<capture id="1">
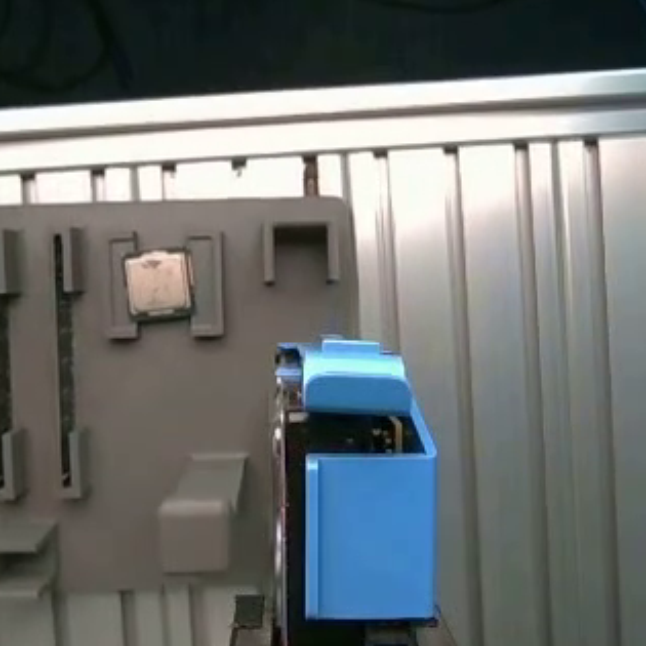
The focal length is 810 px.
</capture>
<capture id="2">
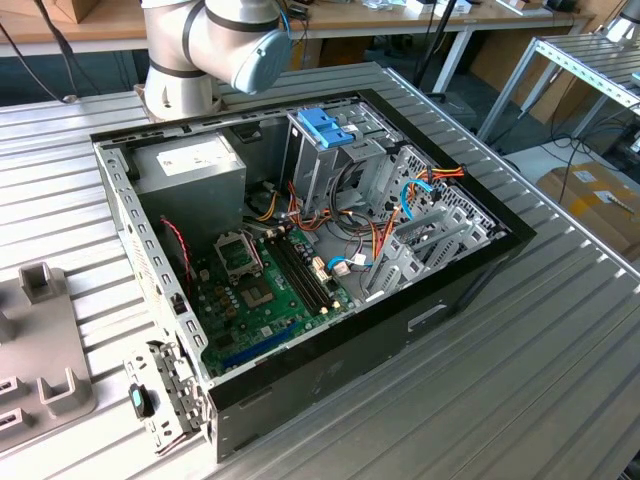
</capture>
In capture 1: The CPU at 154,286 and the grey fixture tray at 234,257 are 2 in apart.
